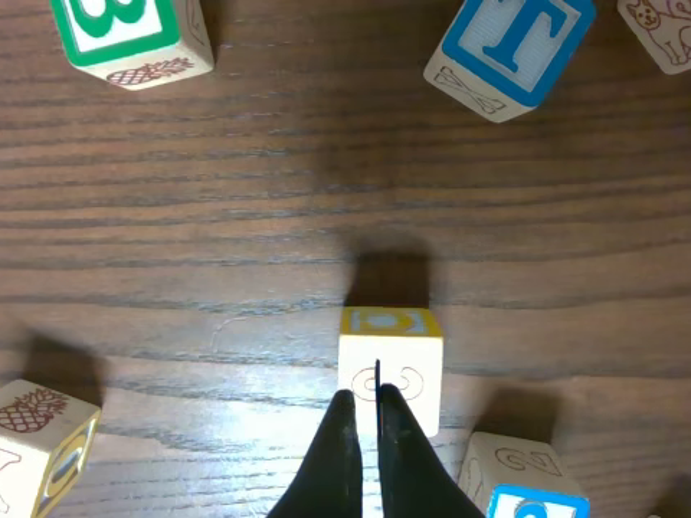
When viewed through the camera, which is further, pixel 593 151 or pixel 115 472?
pixel 115 472

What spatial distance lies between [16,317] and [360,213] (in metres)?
0.123

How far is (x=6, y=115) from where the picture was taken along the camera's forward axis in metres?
0.151

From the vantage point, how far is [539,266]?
15.5cm

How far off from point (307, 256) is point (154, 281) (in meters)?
0.052

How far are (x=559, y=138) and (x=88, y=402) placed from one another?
7.23 inches

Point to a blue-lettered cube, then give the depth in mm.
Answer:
[520,487], 137 mm

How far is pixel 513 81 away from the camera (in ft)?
0.383

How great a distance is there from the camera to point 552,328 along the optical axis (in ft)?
0.519

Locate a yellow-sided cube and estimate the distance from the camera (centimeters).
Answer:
[390, 359], 13.0 centimeters

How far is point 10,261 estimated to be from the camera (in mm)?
158

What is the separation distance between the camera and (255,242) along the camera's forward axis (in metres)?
0.156

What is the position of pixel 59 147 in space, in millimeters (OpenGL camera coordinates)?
(-92, 36, -152)

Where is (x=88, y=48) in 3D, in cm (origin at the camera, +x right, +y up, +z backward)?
(-6.5, 5.3, -11.8)

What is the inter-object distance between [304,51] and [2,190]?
0.109 metres

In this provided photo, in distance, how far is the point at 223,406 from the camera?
0.165 meters

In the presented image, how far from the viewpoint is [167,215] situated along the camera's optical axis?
0.508ft
